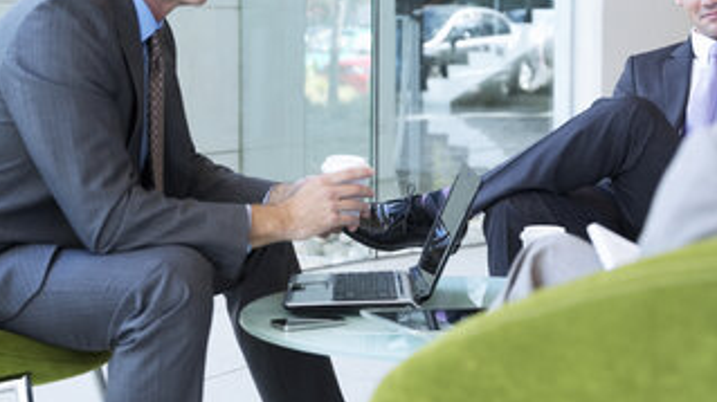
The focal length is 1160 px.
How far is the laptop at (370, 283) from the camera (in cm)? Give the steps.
Edge pixels: (284, 307), (480, 183)
Real span ≈ 46.5 cm
Span in the image = √((480 − 284)² + (307 − 183)²) = 232 px
Depth = focal length × real span ÷ span in the image = 1160 × 46.5 ÷ 232 = 232.5 cm
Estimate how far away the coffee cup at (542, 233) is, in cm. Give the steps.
Edge pixels: (520, 240), (562, 227)
Real span ≈ 8.6 cm
Span in the image = √((562 − 520)² + (240 − 227)²) = 44 px
Depth = focal length × real span ÷ span in the image = 1160 × 8.6 ÷ 44 = 226.7 cm
